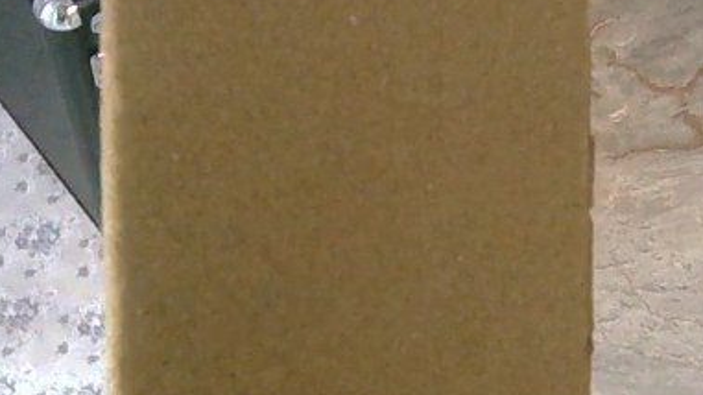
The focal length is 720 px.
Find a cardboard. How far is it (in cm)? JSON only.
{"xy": [347, 163], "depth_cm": 5.4}
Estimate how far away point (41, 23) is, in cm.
33.2
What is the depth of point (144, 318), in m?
0.051
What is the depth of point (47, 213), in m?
0.801
